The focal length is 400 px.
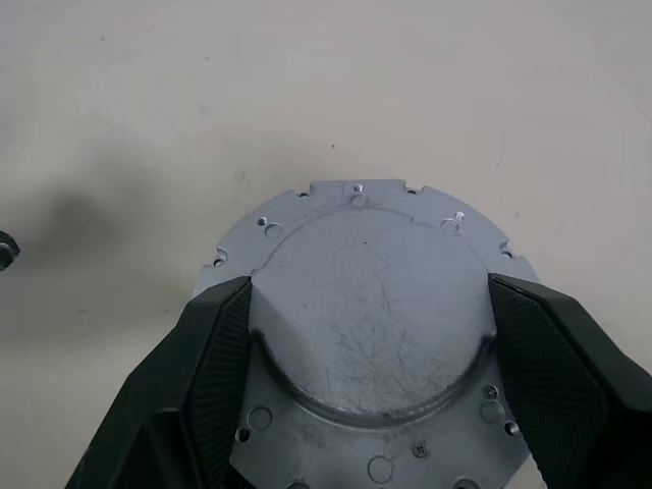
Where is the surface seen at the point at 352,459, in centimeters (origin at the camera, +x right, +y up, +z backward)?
(0.6, -4.2, -7.7)

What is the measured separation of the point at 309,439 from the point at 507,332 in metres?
0.046

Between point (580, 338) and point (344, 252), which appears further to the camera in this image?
point (344, 252)

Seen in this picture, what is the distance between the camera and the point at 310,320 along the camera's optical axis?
0.090 m

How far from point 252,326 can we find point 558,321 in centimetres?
6.0

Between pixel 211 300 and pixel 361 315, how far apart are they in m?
0.033

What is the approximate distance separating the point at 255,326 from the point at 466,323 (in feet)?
0.154

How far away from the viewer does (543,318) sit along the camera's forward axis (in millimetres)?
72

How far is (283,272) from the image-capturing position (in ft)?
0.316

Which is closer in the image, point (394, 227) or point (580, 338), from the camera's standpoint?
point (580, 338)

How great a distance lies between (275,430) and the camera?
8.1 centimetres

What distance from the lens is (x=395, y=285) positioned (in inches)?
3.70

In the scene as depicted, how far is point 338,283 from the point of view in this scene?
9.4 cm

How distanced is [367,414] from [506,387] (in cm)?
3.1

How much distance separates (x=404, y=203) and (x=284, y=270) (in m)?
0.040

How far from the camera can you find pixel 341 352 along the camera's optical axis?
3.36 inches

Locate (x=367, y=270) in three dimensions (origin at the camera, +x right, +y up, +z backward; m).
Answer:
(0.011, -0.006, -0.096)

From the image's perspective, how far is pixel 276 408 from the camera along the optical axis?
0.083 metres

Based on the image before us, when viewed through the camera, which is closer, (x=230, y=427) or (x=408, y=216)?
(x=230, y=427)

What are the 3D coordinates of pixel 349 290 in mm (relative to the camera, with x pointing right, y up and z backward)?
(7, -11, -93)

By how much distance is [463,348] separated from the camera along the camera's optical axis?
0.284 feet
